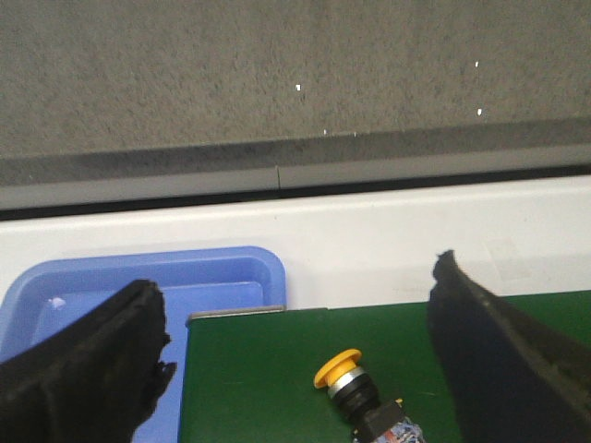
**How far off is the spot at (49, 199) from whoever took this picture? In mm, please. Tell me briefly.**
The depth is 506 mm.

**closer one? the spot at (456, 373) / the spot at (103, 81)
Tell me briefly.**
The spot at (456, 373).

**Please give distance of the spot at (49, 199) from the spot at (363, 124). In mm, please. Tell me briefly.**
Looks like 352 mm.

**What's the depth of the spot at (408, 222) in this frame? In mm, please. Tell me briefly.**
500 mm from the camera.

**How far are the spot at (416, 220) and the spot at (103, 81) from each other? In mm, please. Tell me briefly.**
About 380 mm.

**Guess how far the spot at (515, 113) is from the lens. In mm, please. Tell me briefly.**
The depth is 469 mm.

